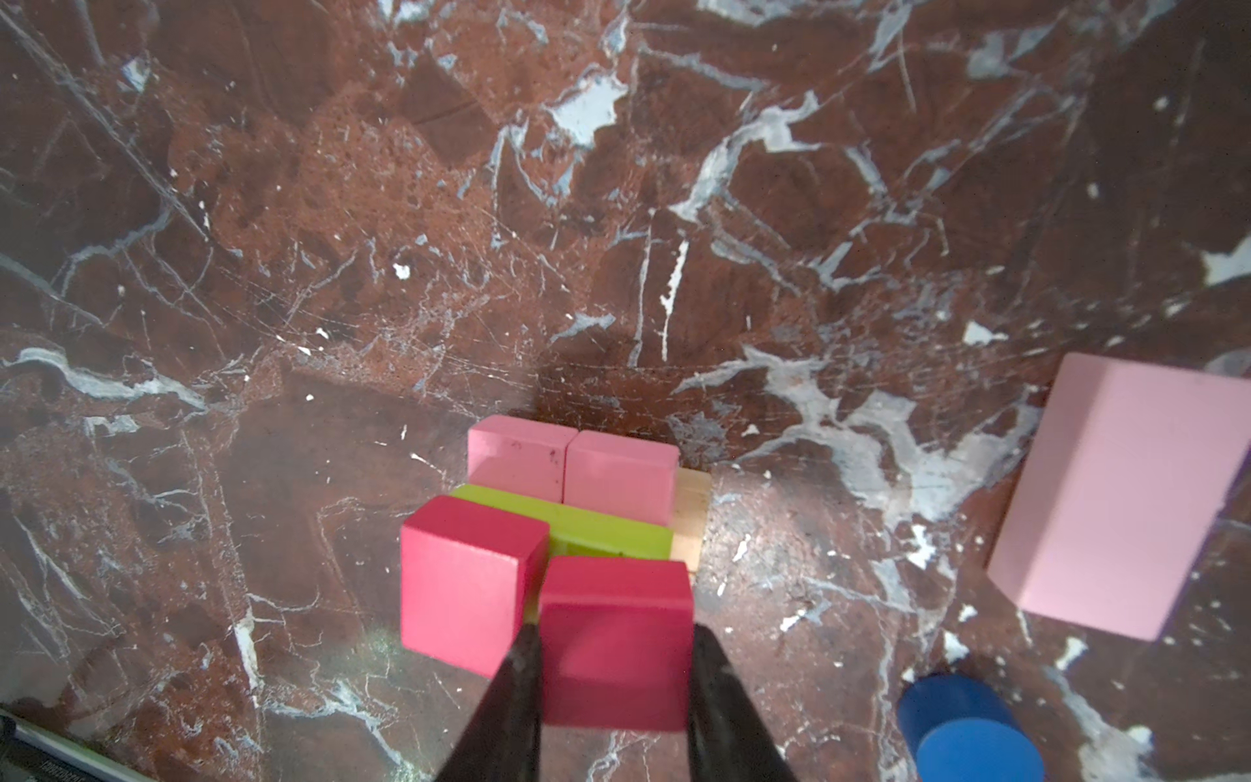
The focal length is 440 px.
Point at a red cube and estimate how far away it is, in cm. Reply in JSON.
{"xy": [614, 607], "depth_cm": 8.5}
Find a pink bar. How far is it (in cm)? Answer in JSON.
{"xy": [515, 446], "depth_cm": 12.0}
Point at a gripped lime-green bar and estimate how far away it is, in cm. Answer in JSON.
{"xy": [588, 533], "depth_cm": 10.7}
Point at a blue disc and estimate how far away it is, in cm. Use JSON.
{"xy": [971, 751], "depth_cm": 12.1}
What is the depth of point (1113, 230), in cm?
10.3
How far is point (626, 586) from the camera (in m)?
0.089
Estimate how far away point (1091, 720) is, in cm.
12.6
